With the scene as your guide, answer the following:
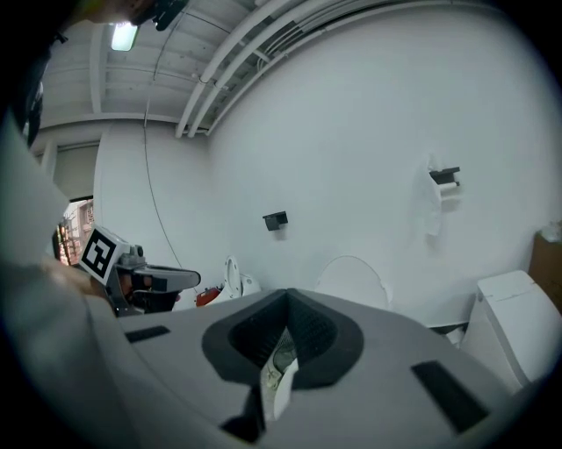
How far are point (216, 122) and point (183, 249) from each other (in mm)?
1765

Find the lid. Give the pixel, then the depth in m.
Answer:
[353,275], 0.526 m

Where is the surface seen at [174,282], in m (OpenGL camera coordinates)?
(-0.158, -0.085, -0.149)

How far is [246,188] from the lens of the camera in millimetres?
1346

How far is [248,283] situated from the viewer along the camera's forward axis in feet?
3.668

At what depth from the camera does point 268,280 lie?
4.579 feet

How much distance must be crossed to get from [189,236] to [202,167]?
1.044m

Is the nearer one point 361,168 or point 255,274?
point 361,168

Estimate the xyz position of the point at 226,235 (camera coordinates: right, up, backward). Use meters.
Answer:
(-0.803, -0.165, -1.769)

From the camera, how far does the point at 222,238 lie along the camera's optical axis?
1.805m

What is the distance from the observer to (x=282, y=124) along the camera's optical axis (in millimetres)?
957

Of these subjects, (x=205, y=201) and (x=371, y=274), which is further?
(x=205, y=201)

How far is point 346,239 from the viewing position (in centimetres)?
83.6

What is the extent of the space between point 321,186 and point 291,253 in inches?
24.21

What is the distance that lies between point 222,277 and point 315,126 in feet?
6.591

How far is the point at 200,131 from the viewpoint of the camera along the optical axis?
1608 mm

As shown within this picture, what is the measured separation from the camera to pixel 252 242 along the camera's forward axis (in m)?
1.438

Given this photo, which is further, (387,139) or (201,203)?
(201,203)
